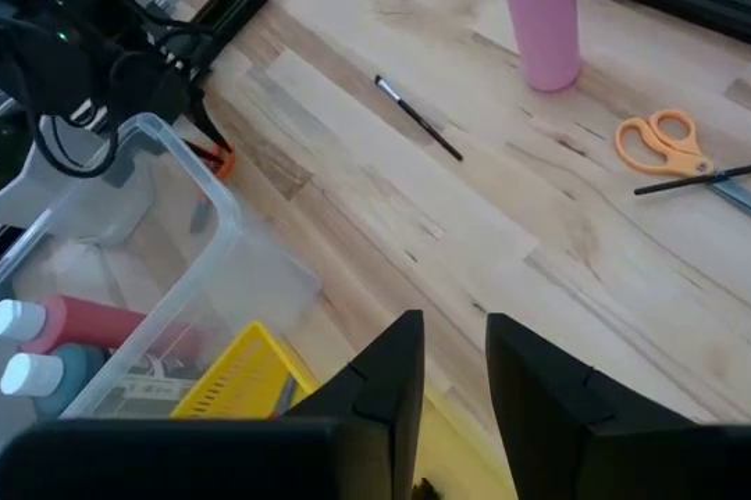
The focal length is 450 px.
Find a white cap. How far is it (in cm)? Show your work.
Pixel: (34, 370)
Endpoints: (31, 394), (33, 354)
Apparent size = √((33 - 31)² + (394 - 354)²) = 40 px
Actual size ≈ 2.7 cm
Depth = focal length · actual size / apparent size = 450 · 2.7 / 40 = 30.4 cm
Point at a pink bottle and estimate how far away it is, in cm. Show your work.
Pixel: (556, 32)
Endpoints: (518, 46), (578, 42)
Apparent size = √((578 - 518)² + (46 - 42)²) = 60 px
Actual size ≈ 4.8 cm
Depth = focal length · actual size / apparent size = 450 · 4.8 / 60 = 36.0 cm
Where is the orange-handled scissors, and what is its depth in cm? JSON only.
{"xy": [686, 161], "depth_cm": 34.2}
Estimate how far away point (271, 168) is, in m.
0.511
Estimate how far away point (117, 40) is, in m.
0.523
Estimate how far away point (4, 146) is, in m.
0.451
